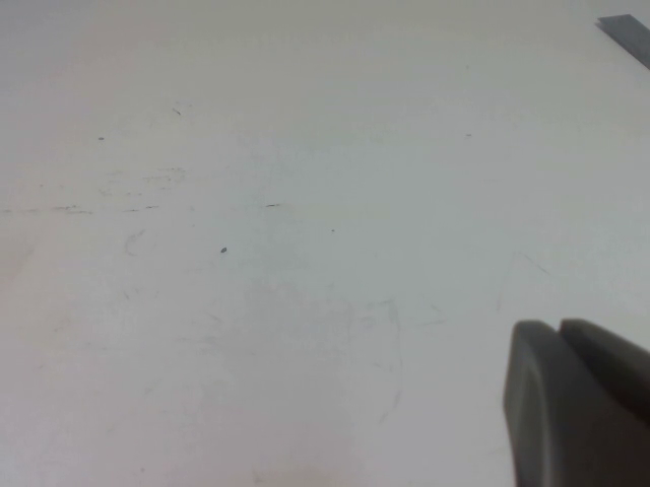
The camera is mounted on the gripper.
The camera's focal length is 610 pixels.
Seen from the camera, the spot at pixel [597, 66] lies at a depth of 18 in.
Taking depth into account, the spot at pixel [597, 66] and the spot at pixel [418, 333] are 12 in apart.
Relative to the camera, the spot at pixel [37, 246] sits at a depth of 14 in.
